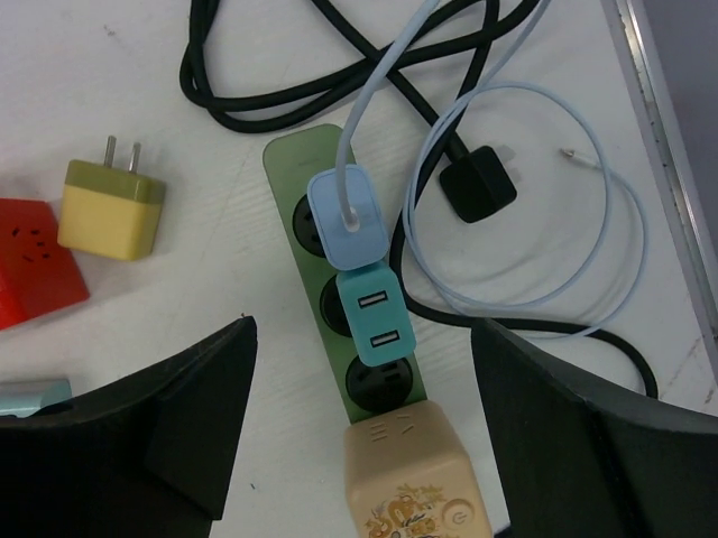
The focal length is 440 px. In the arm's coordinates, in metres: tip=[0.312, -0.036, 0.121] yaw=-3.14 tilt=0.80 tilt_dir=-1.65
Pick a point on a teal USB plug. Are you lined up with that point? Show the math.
Teal USB plug: at (370, 290)
Where the gripper would land if lowered straight down: (357, 310)
Gap right in the image ≈ 0.005 m
Gap up in the image ≈ 0.008 m
Image right, in the arm's axes = (cos(yaw), sin(yaw)) = (cos(-3.14), sin(-3.14)) = (-1.000, -0.002)
Image up, in the arm's axes = (-sin(yaw), cos(yaw)) = (0.002, -1.000)
Move = gap right × image right + gap up × image up = 0.005 × (-1.000, -0.002) + 0.008 × (0.002, -1.000) = (-0.005, -0.008) m
New position = tip + move = (0.312, -0.036) + (-0.005, -0.008) = (0.307, -0.044) m
Length of the move = √((-0.005)² + (-0.008)²) = 0.009 m
Lined up (within 0.02 m)? 0.009 < 0.02, so yes
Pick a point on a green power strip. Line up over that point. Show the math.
Green power strip: at (297, 156)
Where the gripper would land if lowered straight down: (357, 310)
Gap right in the image ≈ -0.028 m
Gap up in the image ≈ 0.072 m
Image right, in the arm's axes = (cos(yaw), sin(yaw)) = (cos(-3.14), sin(-3.14)) = (-1.000, -0.002)
Image up, in the arm's axes = (-sin(yaw), cos(yaw)) = (0.002, -1.000)
Move = gap right × image right + gap up × image up = -0.028 × (-1.000, -0.002) + 0.072 × (0.002, -1.000) = (0.028, -0.072) m
New position = tip + move = (0.312, -0.036) + (0.028, -0.072) = (0.340, -0.108) m
Length of the move = √(0.028² + (-0.072)²) = 0.077 m
Lined up before the move (within 0.02 m)? 0.077 ≥ 0.02, so no
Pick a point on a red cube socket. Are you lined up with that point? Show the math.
Red cube socket: at (40, 279)
Where the gripper would land if lowered straight down: (357, 310)
Gap right in the image ≈ -0.151 m
Gap up in the image ≈ 0.011 m
Image right, in the arm's axes = (cos(yaw), sin(yaw)) = (cos(-3.14), sin(-3.14)) = (-1.000, -0.002)
Image up, in the arm's axes = (-sin(yaw), cos(yaw)) = (0.002, -1.000)
Move = gap right × image right + gap up × image up = -0.151 × (-1.000, -0.002) + 0.011 × (0.002, -1.000) = (0.151, -0.011) m
New position = tip + move = (0.312, -0.036) + (0.151, -0.011) = (0.463, -0.047) m
Length of the move = √(0.151² + (-0.011)²) = 0.151 m
Lined up (within 0.02 m)? 0.151 ≥ 0.02, so no
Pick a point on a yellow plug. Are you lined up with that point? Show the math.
Yellow plug: at (110, 212)
Where the gripper would land if lowered straight down: (357, 310)
Gap right in the image ≈ -0.122 m
Gap up in the image ≈ 0.044 m
Image right, in the arm's axes = (cos(yaw), sin(yaw)) = (cos(-3.14), sin(-3.14)) = (-1.000, -0.002)
Image up, in the arm's axes = (-sin(yaw), cos(yaw)) = (0.002, -1.000)
Move = gap right × image right + gap up × image up = -0.122 × (-1.000, -0.002) + 0.044 × (0.002, -1.000) = (0.122, -0.044) m
New position = tip + move = (0.312, -0.036) + (0.122, -0.044) = (0.434, -0.080) m
Length of the move = √(0.122² + (-0.044)²) = 0.130 m
Lined up (within 0.02 m)? 0.130 ≥ 0.02, so no
